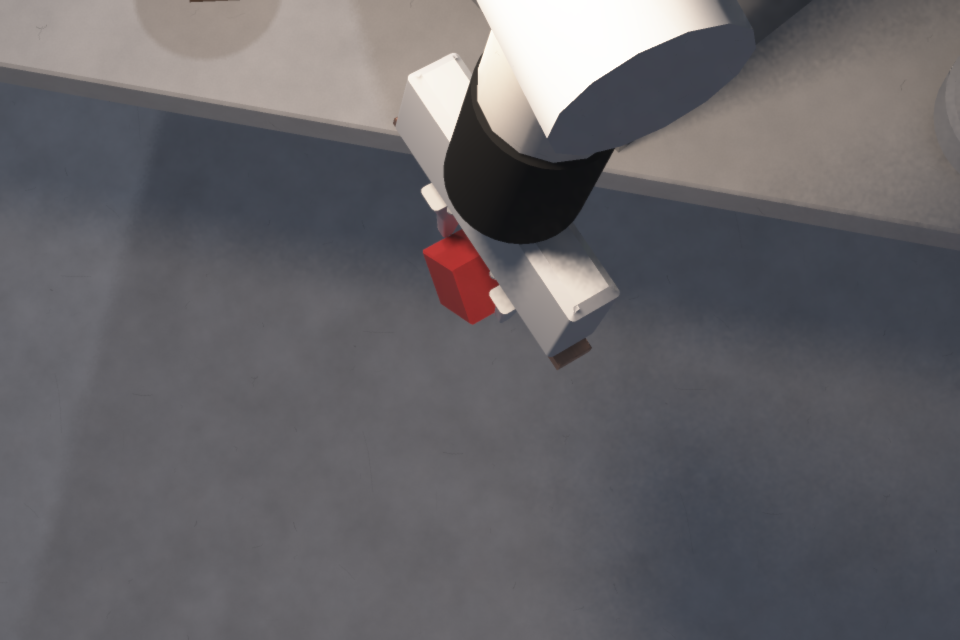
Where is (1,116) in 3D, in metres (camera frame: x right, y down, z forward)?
(-0.493, -0.210, 1.695)

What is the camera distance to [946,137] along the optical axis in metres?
0.93

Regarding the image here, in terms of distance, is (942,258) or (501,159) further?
(942,258)

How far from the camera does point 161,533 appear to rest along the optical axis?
5.158 feet

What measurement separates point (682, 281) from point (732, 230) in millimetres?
74

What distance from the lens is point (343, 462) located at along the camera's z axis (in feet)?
5.21

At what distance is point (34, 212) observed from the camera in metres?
1.67

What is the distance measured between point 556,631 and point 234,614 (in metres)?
0.30

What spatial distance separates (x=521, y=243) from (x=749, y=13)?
0.32 metres

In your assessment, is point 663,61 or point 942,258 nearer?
point 663,61

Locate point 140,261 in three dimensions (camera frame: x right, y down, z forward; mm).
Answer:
(-340, -59, 1649)

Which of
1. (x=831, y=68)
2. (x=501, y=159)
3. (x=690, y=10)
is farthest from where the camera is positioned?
(x=831, y=68)

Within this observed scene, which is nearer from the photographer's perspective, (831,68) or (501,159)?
(501,159)

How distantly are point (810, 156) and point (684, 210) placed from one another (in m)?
0.71

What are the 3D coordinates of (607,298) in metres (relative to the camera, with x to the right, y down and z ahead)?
(0.050, -0.009, 0.650)

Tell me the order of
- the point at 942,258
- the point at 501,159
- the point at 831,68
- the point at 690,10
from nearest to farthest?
the point at 690,10 < the point at 501,159 < the point at 831,68 < the point at 942,258

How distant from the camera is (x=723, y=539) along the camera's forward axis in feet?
5.12

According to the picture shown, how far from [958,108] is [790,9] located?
11.4 centimetres

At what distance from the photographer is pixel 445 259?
74.1 centimetres

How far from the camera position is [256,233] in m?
1.66

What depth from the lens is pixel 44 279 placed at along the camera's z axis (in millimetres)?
1645

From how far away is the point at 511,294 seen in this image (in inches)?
27.10

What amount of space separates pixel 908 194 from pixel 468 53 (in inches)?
10.52
